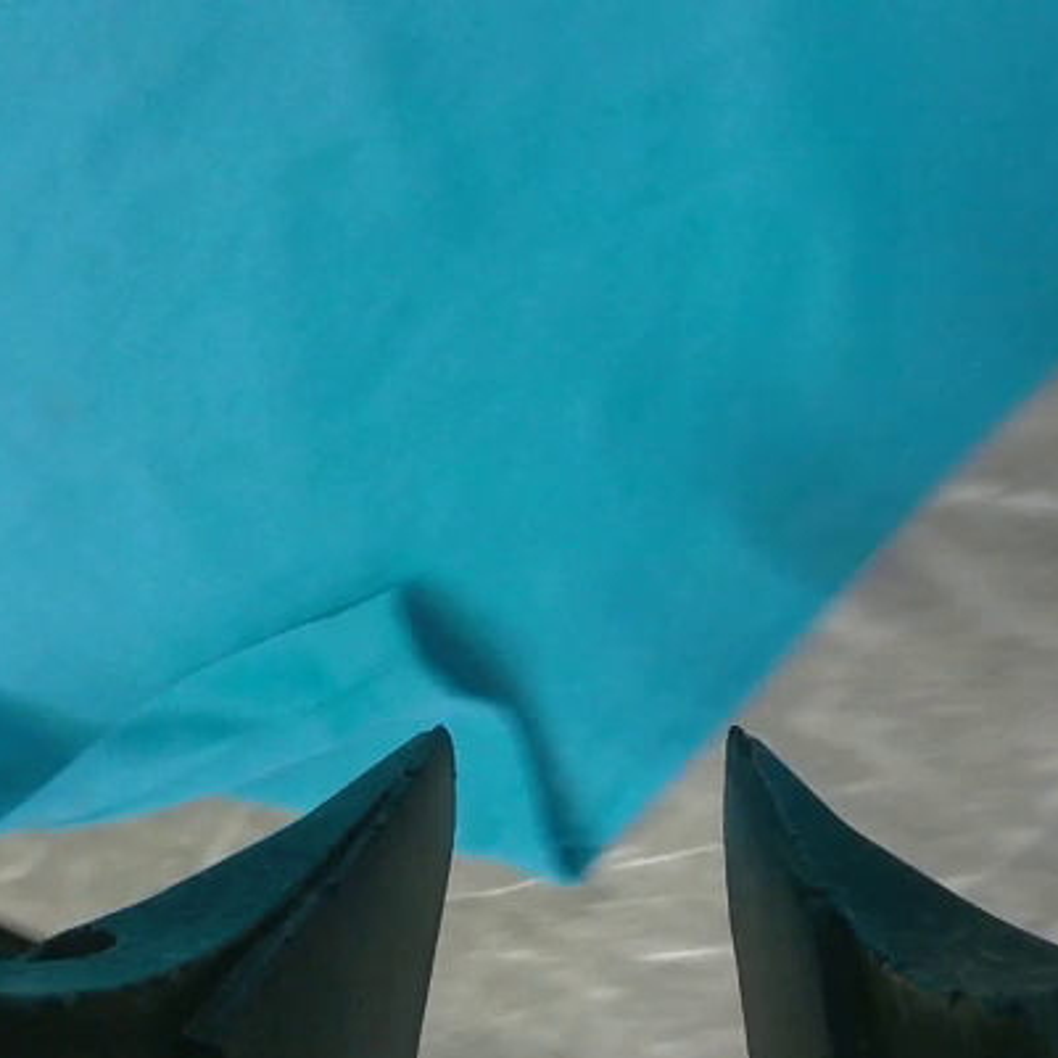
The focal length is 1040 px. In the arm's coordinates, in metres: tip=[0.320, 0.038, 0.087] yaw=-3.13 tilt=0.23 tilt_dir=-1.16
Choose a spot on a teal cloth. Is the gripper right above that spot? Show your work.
Teal cloth: at (275, 383)
Spot straight below the gripper: (631, 493)
Offset right in the picture ≈ -0.068 m
Offset up in the picture ≈ 0.021 m
Picture right, in the arm's axes = (cos(yaw), sin(yaw)) = (cos(-3.13), sin(-3.13)) = (-1.000, -0.012)
Picture up, in the arm's axes = (-sin(yaw), cos(yaw)) = (0.012, -1.000)
Move = offset right × picture right + offset up × picture up = -0.068 × (-1.000, -0.012) + 0.021 × (0.012, -1.000) = (0.068, -0.020) m
Target = tip + move = (0.320, 0.038) + (0.068, -0.020) = (0.388, 0.018) m
Distance to move = √(0.068² + (-0.020)²) = 0.071 m
Lined up (within 0.02 m)? 0.071 ≥ 0.02, so no
